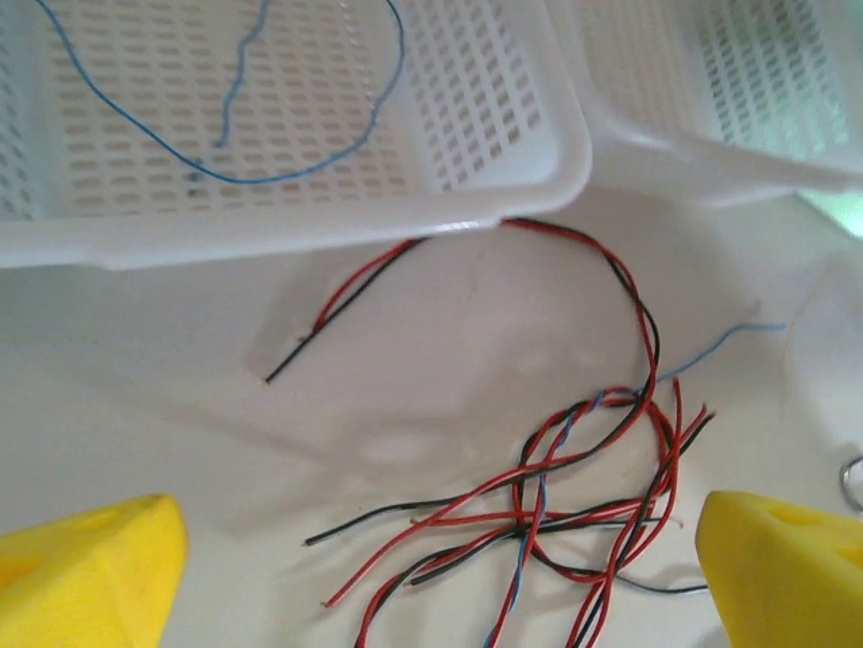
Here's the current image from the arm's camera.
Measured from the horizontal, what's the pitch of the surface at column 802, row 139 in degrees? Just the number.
79
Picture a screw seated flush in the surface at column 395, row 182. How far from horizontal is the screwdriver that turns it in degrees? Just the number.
90
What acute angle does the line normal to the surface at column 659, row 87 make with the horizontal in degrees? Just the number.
89
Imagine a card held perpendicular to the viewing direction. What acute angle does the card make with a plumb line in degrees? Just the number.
62
